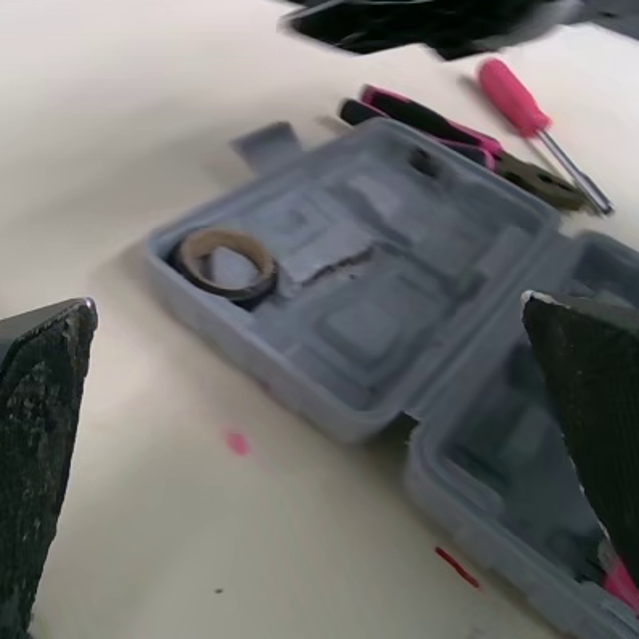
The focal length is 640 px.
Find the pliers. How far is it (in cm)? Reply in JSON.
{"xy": [376, 101], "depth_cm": 41.3}
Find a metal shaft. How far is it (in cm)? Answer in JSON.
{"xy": [583, 182], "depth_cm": 39.0}
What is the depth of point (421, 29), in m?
0.221
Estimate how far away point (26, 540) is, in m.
0.072
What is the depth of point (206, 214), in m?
0.286
